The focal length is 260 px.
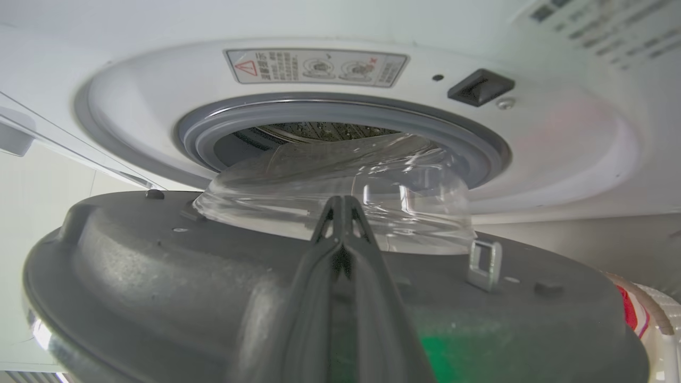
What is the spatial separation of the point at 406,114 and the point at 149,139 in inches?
9.23

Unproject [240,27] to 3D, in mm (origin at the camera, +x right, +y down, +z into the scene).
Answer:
(-33, -56, 90)

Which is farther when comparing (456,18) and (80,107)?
(80,107)

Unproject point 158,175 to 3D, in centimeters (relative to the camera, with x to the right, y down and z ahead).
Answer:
(-24.2, -1.9, 35.4)

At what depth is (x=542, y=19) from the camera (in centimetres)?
7.8

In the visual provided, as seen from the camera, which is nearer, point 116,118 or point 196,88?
point 196,88

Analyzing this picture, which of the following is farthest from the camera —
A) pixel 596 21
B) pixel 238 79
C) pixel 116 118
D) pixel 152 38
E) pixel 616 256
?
pixel 616 256

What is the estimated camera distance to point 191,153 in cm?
27.2

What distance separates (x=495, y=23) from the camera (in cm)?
8.2

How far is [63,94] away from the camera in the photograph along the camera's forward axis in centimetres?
14.1

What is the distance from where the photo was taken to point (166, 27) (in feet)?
0.296

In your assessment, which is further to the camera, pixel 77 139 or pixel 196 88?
pixel 77 139

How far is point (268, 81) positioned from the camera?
147 mm

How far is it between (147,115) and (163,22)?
5.43 inches

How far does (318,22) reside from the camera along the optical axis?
0.087 m

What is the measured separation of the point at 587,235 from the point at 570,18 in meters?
0.557

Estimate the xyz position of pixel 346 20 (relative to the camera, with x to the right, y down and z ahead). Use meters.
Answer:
(0.003, -0.056, 0.086)

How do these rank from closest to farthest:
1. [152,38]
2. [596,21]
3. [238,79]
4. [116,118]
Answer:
[596,21] → [152,38] → [238,79] → [116,118]

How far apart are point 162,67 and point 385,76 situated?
0.381ft

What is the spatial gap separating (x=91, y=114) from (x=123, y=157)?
0.372ft

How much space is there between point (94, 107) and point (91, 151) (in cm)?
11.7

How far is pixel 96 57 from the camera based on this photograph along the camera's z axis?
108 millimetres

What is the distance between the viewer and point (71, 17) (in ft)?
0.280
